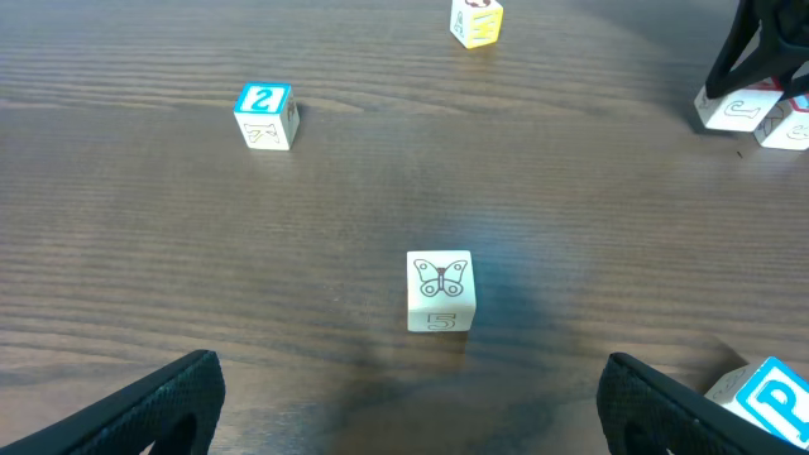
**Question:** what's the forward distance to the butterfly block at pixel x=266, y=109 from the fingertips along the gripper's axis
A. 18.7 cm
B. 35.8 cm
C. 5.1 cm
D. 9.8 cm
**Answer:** A

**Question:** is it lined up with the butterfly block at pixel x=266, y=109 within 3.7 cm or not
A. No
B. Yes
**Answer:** A

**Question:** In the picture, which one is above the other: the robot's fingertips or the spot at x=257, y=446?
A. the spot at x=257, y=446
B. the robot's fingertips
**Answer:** B

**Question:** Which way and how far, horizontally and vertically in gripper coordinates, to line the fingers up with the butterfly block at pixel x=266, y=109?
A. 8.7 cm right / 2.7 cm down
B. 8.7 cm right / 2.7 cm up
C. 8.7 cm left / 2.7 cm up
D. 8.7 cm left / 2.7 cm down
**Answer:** C

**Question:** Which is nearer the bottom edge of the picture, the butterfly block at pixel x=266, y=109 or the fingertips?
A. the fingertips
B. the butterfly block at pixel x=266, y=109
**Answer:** A

